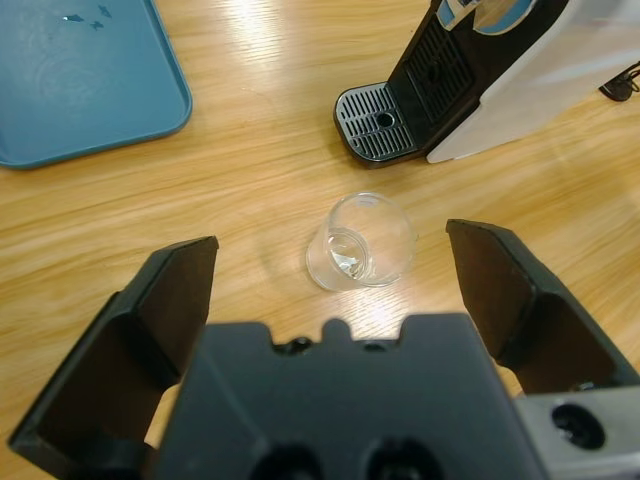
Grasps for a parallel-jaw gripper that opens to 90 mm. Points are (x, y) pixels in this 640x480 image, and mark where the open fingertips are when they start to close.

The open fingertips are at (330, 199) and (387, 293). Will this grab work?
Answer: Yes

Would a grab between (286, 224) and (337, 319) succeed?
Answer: No

